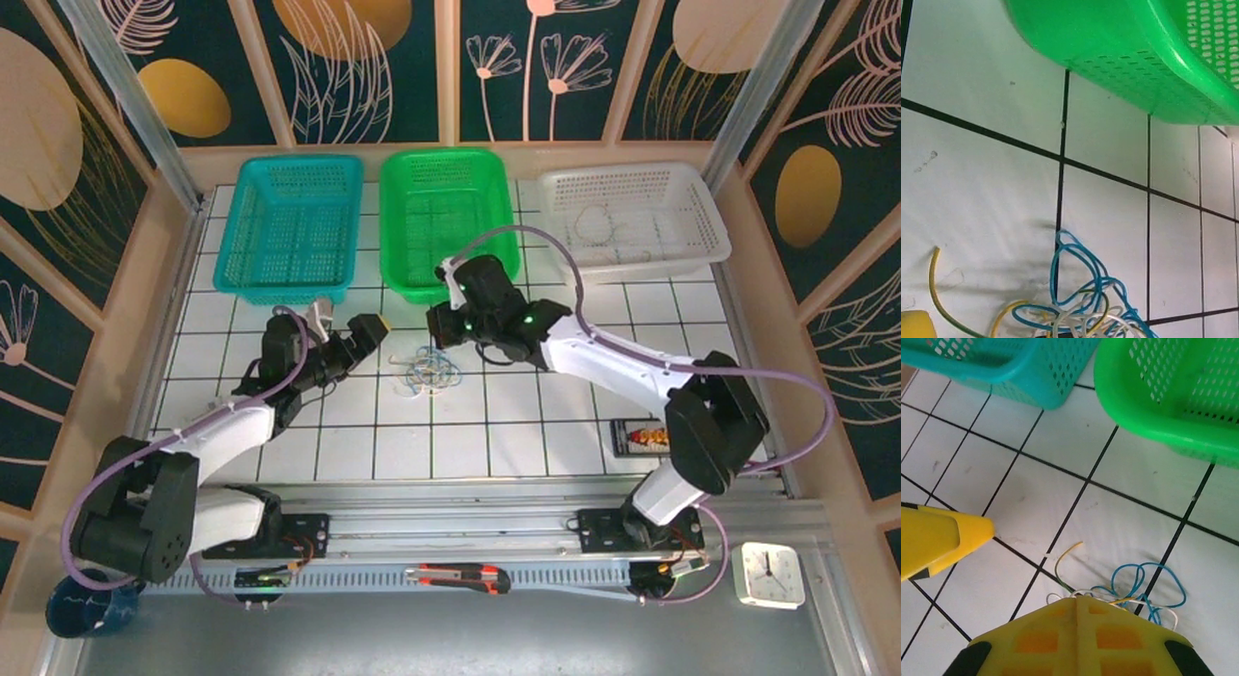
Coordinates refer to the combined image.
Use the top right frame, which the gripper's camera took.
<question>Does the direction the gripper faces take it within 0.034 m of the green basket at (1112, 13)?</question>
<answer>No</answer>
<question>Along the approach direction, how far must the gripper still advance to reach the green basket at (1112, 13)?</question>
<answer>0.124 m</answer>
